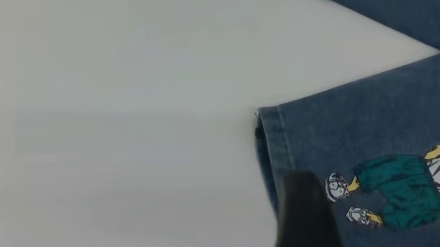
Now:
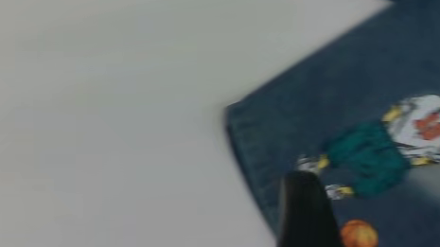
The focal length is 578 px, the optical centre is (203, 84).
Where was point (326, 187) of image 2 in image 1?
[352, 209]
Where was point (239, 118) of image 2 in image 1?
[271, 120]
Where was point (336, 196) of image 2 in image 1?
[361, 220]
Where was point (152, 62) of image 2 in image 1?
[192, 56]
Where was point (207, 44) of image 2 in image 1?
[250, 51]
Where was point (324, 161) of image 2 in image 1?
[355, 184]
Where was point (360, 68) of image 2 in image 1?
[404, 103]
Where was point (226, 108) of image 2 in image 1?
[259, 109]
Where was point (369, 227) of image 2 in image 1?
out of view
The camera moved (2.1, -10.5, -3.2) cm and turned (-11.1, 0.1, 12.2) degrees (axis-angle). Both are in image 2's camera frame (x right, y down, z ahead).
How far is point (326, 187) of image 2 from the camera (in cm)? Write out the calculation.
In image 1: (352, 209)
Lens distortion: small
With the camera's turn undone = (352, 209) rotated by (11.1, -0.1, -12.2) degrees = (359, 63)
Parallax in y = 63 - 187 = -124 px
Pixels from centre = 63 - 84 = -21 px
Depth = (focal length × move down - pixels from centre × move ahead) / parallax = (578 × (-10.5) - (-21) × (-3.2)) / (-124) = (-6069 - 67.2) / (-124) = -6136.2 / (-124) = 49.5 cm
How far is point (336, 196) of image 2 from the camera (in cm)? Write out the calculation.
In image 1: (361, 220)
Lens distortion: small
With the camera's turn undone = (361, 220) rotated by (11.1, -0.1, -12.2) degrees = (370, 71)
Parallax in y = 71 - 196 = -125 px
Pixels from centre = 71 - 84 = -13 px
Depth = (focal length × move down - pixels from centre × move ahead) / parallax = (578 × (-10.5) - (-13) × (-3.2)) / (-125) = (-6069 - 41.6) / (-125) = -6110.6 / (-125) = 48.9 cm
